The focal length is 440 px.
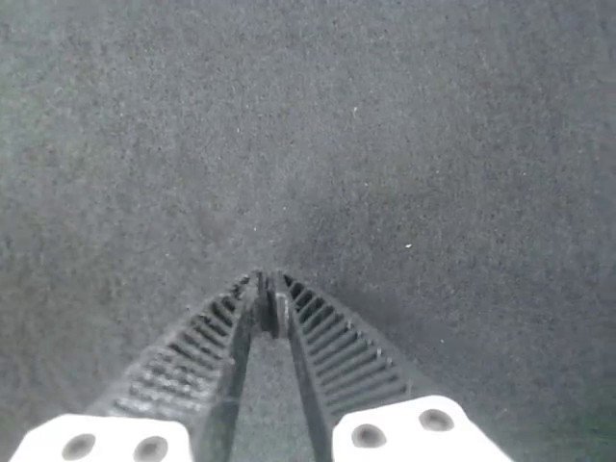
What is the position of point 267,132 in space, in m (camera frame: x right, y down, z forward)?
(-0.012, -0.030, 0.144)

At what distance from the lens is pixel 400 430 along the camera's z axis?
7.5 cm

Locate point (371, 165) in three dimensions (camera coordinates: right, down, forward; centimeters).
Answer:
(2.2, -1.9, 14.2)

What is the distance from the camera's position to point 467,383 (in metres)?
0.141

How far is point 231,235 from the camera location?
0.474 feet

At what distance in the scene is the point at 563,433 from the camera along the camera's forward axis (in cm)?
13.9

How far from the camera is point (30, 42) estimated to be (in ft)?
0.487

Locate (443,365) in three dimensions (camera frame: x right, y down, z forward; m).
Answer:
(0.045, 0.045, 0.141)

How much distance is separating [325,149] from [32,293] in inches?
4.31

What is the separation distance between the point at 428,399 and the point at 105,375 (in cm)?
11.2

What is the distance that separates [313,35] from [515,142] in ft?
0.242

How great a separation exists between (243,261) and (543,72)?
0.374 ft

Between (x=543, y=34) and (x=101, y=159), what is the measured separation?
0.149m

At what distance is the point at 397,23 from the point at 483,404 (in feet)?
0.412

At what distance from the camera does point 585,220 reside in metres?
0.139

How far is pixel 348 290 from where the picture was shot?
0.143 meters

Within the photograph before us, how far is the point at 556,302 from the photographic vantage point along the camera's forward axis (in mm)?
139

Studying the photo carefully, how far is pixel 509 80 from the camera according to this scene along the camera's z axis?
5.53 inches
